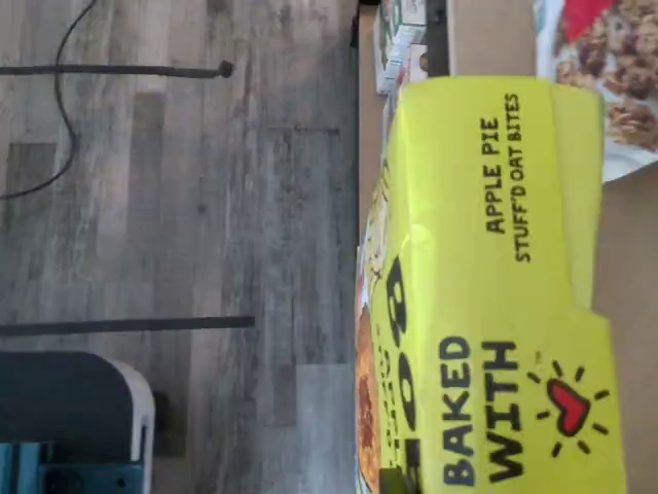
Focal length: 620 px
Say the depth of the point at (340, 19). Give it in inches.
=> About 46.8 inches
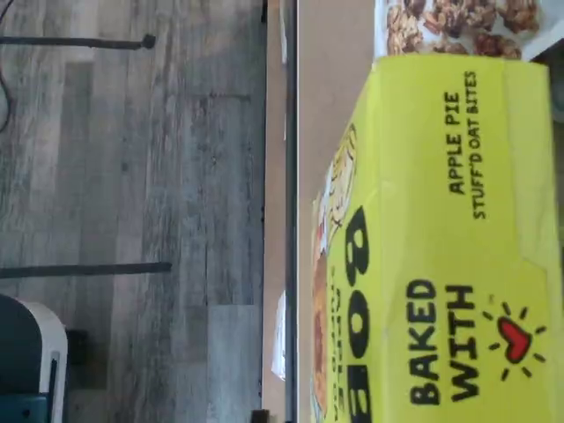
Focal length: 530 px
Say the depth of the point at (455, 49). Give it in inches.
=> About 9.7 inches
